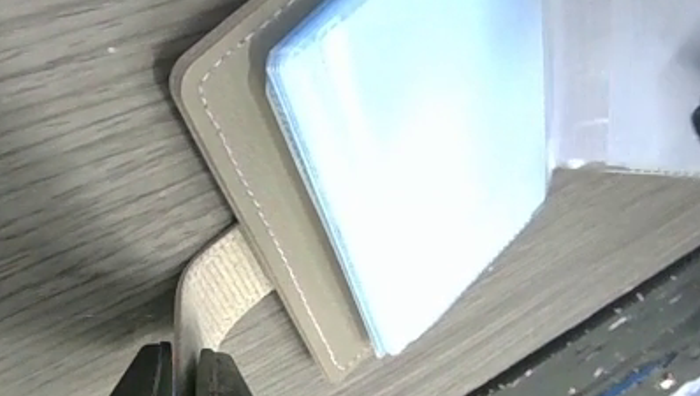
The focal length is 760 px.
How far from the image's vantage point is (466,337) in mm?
247

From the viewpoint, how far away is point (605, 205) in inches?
10.44

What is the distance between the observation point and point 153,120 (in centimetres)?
12.5

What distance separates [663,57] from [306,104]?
0.085 metres

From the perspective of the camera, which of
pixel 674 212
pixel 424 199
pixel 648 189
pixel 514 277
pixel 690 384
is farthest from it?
pixel 690 384

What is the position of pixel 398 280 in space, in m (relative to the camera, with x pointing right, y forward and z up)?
(0.010, 0.176, -0.019)

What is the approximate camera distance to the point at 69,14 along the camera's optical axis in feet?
0.348

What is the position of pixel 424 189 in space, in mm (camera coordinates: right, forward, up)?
(15, 167, 2)

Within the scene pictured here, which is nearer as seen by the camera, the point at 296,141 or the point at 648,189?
the point at 296,141

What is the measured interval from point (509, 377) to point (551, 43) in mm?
150

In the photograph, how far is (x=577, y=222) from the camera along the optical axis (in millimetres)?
258

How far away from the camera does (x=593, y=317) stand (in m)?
0.319

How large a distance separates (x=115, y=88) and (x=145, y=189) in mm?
21

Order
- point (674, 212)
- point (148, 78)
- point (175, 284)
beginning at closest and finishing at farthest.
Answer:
point (148, 78) → point (175, 284) → point (674, 212)

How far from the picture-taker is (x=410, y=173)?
161mm

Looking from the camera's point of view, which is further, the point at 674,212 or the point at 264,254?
the point at 674,212

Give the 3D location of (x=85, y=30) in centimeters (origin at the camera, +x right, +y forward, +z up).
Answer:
(-3.9, 10.9, 2.5)

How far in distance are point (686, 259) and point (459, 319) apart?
0.531ft

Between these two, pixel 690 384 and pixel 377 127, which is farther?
pixel 690 384

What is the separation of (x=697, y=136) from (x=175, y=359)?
4.52 inches

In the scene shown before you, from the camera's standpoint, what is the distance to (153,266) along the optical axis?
0.140 m

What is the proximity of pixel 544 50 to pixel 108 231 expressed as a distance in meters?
0.101

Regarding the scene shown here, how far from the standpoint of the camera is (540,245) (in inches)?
9.75
